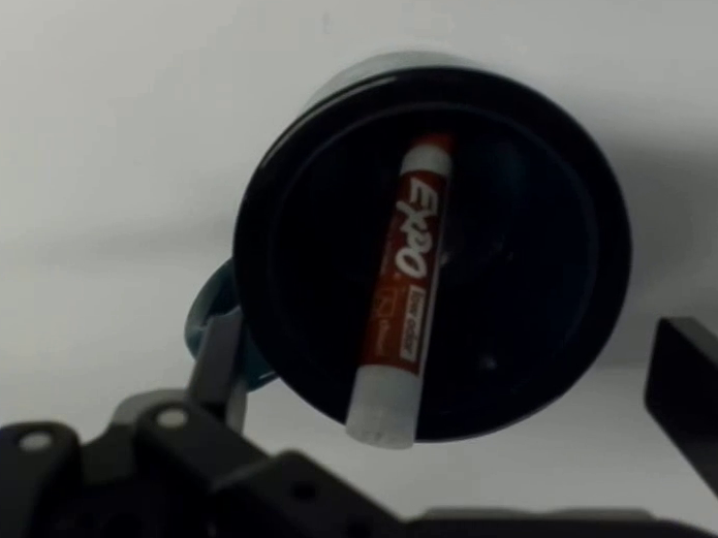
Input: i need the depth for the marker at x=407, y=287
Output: 0.208 meters
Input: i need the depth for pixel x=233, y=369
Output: 0.135 meters
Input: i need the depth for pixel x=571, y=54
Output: 0.266 meters
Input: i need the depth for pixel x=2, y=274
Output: 0.295 meters
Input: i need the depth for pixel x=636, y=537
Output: 0.096 meters
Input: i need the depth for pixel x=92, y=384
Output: 0.315 meters
